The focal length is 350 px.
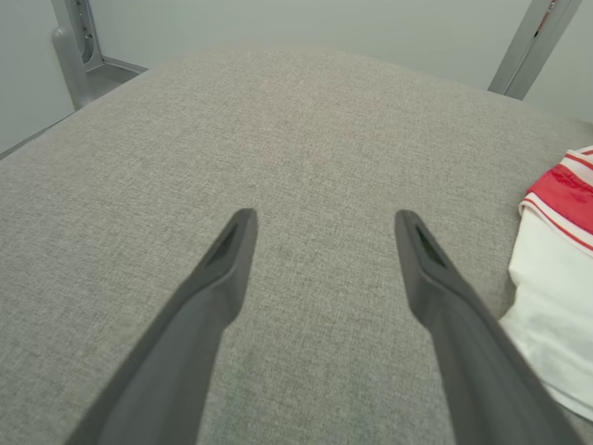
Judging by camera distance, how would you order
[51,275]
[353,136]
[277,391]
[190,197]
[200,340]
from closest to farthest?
1. [200,340]
2. [277,391]
3. [51,275]
4. [190,197]
5. [353,136]

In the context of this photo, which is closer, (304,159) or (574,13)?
(304,159)

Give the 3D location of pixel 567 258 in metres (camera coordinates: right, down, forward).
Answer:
(0.160, 0.021, 0.193)

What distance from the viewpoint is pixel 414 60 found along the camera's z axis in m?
0.66

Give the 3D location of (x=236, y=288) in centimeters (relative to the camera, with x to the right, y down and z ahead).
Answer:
(-1.5, 1.6, 8.7)

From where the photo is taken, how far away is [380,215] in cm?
21.0

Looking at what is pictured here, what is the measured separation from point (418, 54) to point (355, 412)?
0.69 metres

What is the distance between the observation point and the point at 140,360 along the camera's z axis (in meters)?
0.06

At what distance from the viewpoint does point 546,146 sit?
28.8 cm

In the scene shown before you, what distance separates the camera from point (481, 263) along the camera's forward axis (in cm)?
19.3

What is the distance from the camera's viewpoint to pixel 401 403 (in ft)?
0.48

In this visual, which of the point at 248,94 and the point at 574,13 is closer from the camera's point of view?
the point at 248,94

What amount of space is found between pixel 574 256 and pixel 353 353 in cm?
14.8

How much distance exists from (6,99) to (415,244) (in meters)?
0.75

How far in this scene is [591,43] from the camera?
0.54 m

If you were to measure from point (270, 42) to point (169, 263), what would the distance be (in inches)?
12.93

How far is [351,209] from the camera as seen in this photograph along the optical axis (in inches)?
8.29

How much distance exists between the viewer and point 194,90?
0.30m

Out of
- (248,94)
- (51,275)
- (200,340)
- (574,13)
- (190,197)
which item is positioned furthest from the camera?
(574,13)

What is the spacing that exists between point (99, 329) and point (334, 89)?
0.877ft

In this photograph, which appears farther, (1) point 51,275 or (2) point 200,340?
(1) point 51,275

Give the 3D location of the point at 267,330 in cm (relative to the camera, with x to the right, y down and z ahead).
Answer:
(-1.3, 4.9, 16.2)

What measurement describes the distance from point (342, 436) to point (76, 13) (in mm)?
1081
